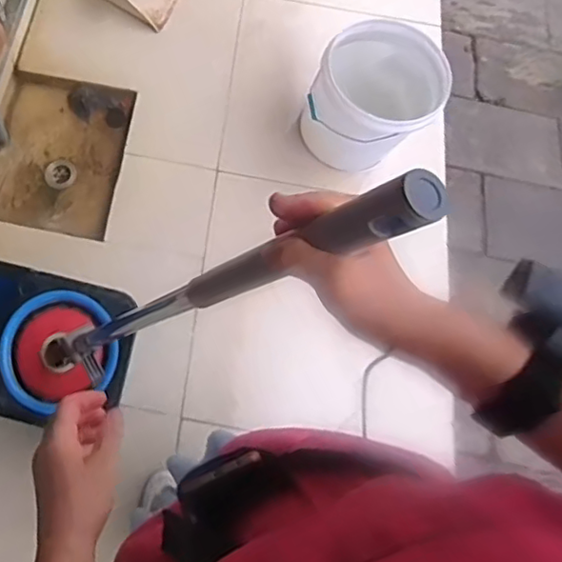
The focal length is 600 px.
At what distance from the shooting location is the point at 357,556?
340mm

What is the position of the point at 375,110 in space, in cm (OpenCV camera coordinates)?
(22.1, -42.7, 147.9)

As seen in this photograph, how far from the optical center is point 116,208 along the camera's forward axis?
1408mm

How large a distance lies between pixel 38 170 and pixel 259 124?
0.620 metres

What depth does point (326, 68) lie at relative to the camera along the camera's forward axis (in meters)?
1.341

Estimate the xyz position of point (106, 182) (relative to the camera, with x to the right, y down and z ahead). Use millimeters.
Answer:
(-456, -258, 1478)

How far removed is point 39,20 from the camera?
4.672 ft

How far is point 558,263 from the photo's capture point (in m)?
1.761

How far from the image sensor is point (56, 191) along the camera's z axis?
4.757 ft

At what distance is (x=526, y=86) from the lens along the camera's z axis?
6.188ft

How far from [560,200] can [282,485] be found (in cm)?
138.8

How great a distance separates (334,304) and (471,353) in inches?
3.28

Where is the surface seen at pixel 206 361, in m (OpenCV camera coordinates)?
(-0.176, 0.159, 1.360)

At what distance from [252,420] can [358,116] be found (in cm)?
69.5

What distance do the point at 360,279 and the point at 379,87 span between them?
1.148 meters

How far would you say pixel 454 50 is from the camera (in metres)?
1.865

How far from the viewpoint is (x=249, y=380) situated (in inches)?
53.81
